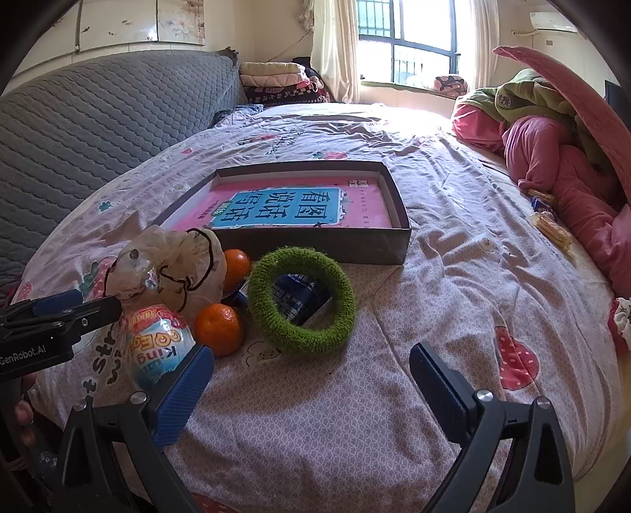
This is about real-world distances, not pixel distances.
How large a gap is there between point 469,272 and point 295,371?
195mm

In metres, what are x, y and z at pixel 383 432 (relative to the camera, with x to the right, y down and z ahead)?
(0.042, 0.093, 0.118)

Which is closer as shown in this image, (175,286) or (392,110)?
(175,286)

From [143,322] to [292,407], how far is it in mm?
107

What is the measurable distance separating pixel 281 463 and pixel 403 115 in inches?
49.28

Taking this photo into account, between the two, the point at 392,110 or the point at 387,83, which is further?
the point at 387,83

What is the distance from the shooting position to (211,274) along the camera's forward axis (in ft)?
0.562

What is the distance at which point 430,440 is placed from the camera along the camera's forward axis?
0.108 m

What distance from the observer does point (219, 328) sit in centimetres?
15.9

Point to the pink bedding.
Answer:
[560,177]

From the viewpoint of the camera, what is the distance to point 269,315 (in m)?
0.146

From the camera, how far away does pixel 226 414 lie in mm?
129

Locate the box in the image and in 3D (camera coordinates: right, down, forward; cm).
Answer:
[331, 242], at (1.6, -3.0, 21.4)

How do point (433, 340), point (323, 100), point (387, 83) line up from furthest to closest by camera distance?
point (387, 83), point (323, 100), point (433, 340)

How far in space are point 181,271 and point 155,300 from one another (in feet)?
0.104

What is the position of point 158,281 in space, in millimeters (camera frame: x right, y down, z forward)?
(-117, 4, 157)

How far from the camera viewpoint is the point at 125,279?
14.1cm

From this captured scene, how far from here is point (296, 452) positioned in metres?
0.111

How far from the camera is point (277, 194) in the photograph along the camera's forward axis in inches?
13.45

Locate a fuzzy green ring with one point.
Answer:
(301, 300)

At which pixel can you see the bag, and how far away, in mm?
(168, 261), 157 mm
